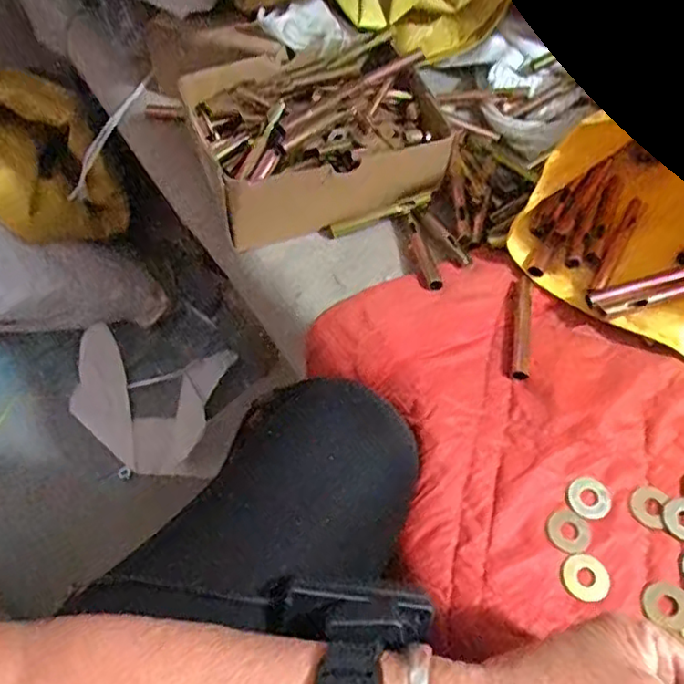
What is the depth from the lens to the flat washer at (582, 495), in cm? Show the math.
Edge pixels: (566, 499), (611, 499)
True span across the view ≈ 2.6 cm
Span in pixels = 611 - 566 = 45 px
Focal length ≈ 640 px
Depth = focal length · true span / span in pixels = 640 · 2.6 / 45 = 37.0 cm
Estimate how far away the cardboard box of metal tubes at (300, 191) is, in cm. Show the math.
Edge pixels: (202, 167), (436, 106)
True span across the view ≈ 20.2 cm
Span in pixels = √((436 - 202)² + (167 - 106)²) = 242 px
Depth = focal length · true span / span in pixels = 640 · 20.2 / 242 = 53.4 cm
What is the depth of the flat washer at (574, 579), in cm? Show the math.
Edge pixels: (560, 578), (610, 578)
True span across the view ≈ 2.7 cm
Span in pixels = 610 - 560 = 50 px
Depth = focal length · true span / span in pixels = 640 · 2.7 / 50 = 34.6 cm
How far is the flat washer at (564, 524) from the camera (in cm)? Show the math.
Edge pixels: (568, 508), (568, 553)
True span across the view ≈ 2.6 cm
Span in pixels = 553 - 508 = 45 px
Depth = focal length · true span / span in pixels = 640 · 2.6 / 45 = 37.0 cm
